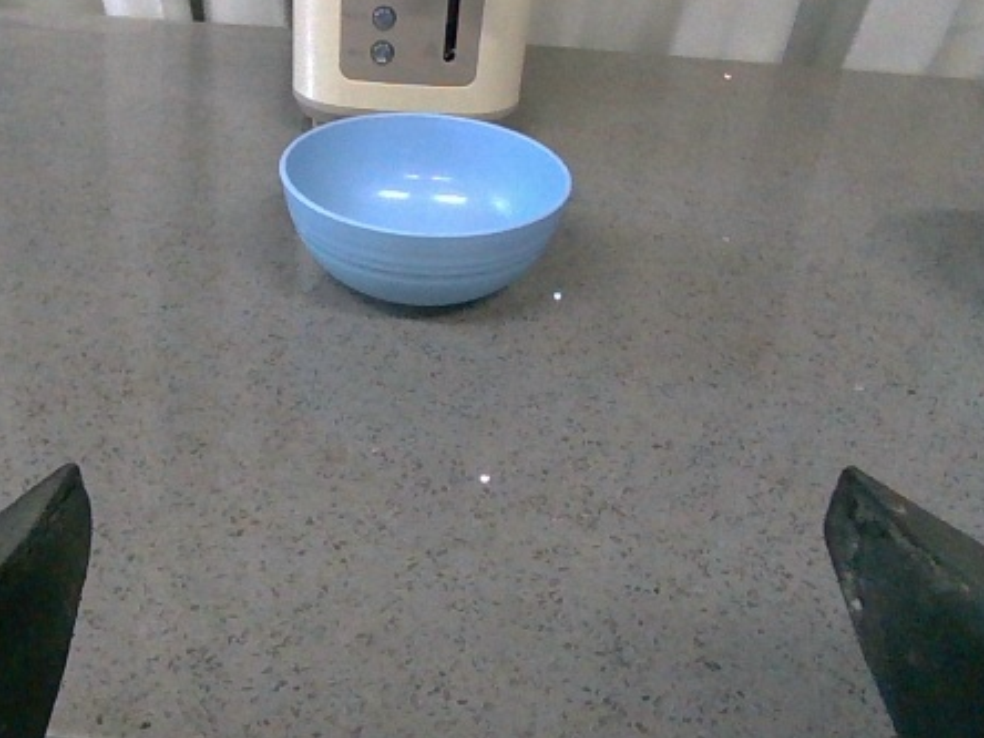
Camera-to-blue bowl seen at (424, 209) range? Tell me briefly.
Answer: 48.2 centimetres from the camera.
